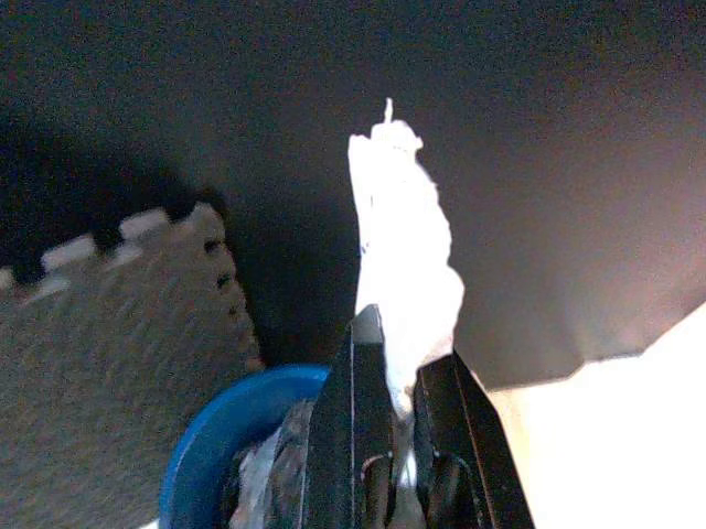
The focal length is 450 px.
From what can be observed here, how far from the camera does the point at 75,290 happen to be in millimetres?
310

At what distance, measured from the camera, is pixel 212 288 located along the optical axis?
38.8 centimetres

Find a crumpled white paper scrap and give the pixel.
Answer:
(404, 258)

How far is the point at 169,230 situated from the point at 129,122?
8.1 centimetres

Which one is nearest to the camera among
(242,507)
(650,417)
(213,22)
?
(213,22)

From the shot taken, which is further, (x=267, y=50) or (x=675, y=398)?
(x=675, y=398)

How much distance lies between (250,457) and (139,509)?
0.178 metres

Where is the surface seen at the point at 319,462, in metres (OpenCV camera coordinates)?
(-0.005, 0.032, 0.071)

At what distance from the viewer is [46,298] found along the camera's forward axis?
302mm

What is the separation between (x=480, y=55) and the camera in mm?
278

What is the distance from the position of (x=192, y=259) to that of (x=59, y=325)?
0.102m

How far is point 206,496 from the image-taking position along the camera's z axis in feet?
1.701

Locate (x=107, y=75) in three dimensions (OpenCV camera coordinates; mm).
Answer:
(-135, -102, 249)

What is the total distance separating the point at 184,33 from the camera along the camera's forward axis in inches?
9.35

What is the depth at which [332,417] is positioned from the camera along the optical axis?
0.247ft

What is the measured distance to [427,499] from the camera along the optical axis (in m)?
0.072

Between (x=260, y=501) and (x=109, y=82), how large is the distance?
460mm

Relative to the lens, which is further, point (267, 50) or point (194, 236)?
point (194, 236)
